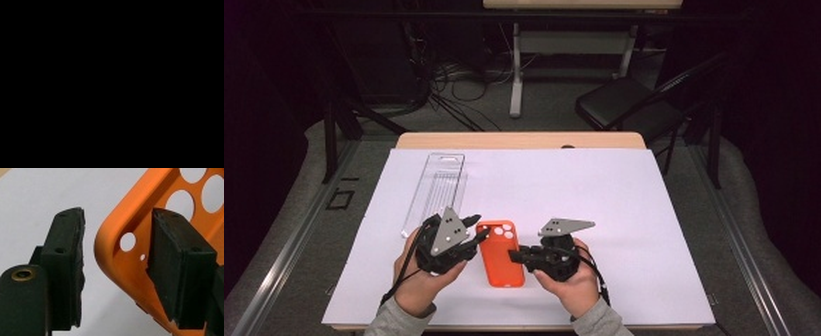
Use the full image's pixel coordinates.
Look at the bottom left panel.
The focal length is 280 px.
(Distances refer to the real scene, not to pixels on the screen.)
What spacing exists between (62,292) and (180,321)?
35mm

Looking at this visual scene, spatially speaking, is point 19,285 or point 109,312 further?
point 109,312

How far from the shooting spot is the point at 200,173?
348 mm

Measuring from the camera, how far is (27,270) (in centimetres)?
7.6

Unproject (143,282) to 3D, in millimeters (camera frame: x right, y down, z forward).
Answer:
(11, 11, 102)

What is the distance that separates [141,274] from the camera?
10.2cm

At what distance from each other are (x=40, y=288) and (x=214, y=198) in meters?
0.294

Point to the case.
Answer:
[215,225]

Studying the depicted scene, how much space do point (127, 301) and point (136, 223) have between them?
18.1 cm

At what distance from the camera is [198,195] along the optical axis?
121mm

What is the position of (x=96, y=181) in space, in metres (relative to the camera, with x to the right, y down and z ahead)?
(-0.022, -0.098, 0.385)

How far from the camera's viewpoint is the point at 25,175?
0.432 m

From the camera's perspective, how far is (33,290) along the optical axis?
6.8 cm

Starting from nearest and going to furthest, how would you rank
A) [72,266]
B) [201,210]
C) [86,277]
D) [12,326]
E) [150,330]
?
[12,326], [72,266], [201,210], [150,330], [86,277]

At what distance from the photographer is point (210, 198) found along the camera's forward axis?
0.323m

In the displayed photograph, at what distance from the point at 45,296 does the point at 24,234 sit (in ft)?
1.007

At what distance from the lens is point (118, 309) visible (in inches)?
10.62

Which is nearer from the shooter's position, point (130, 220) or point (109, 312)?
point (130, 220)
